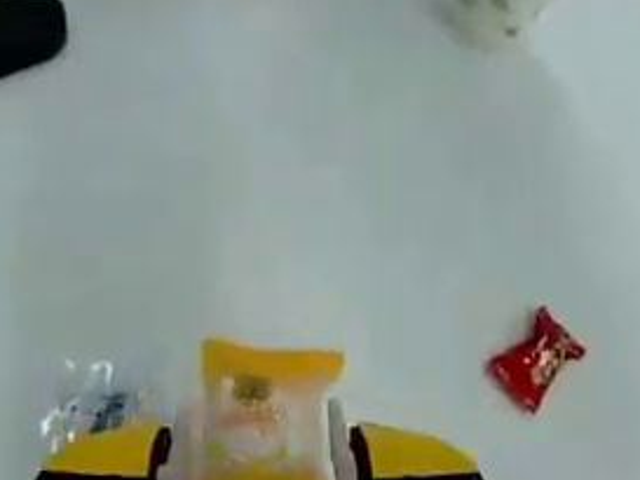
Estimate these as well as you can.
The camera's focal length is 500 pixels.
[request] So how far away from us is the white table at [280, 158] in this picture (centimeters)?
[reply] 24.0 centimeters
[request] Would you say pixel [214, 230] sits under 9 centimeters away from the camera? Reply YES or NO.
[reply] NO
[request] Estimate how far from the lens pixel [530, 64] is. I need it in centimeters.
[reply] 31.1 centimeters
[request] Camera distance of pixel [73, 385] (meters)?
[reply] 0.172 meters
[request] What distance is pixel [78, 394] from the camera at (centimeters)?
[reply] 16.8 centimeters
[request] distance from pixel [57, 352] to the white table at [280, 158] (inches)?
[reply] 5.4 inches
